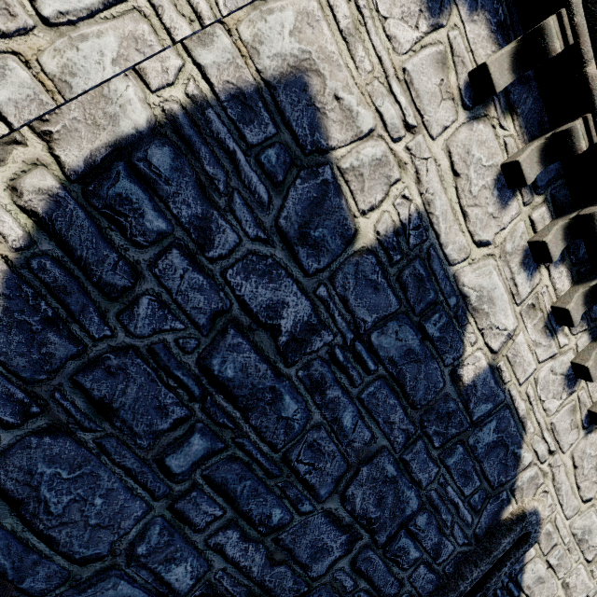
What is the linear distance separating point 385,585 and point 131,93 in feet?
19.5

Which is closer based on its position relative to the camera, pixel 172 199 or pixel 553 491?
pixel 172 199

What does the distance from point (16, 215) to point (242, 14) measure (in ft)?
7.47

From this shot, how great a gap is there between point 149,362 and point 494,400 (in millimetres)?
4136

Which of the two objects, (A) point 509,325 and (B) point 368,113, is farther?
(A) point 509,325

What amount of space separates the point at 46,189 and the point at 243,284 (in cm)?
158

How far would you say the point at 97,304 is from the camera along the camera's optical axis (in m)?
2.37

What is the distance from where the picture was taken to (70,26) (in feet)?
6.65

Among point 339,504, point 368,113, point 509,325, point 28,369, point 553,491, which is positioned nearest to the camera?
point 28,369

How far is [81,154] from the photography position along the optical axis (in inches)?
86.0

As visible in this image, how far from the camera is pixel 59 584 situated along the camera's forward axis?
8.61ft

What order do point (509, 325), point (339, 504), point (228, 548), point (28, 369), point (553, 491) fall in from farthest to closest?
point (553, 491) > point (509, 325) > point (339, 504) > point (228, 548) > point (28, 369)

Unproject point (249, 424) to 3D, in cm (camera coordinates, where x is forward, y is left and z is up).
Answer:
(292, 48, -124)

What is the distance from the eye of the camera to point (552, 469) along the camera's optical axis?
4.50 meters

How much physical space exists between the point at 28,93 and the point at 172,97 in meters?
0.91

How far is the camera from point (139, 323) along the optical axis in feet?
8.14

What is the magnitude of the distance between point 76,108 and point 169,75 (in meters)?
0.70

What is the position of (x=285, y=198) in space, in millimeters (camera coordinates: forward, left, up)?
(2676, 113, 899)

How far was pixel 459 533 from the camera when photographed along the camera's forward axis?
4098 mm

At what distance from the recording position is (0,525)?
95.0 inches

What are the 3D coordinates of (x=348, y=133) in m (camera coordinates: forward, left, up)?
(2.75, -0.46, 1.52)

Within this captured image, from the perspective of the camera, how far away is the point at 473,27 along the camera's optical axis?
116 inches

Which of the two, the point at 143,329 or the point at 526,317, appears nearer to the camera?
the point at 143,329
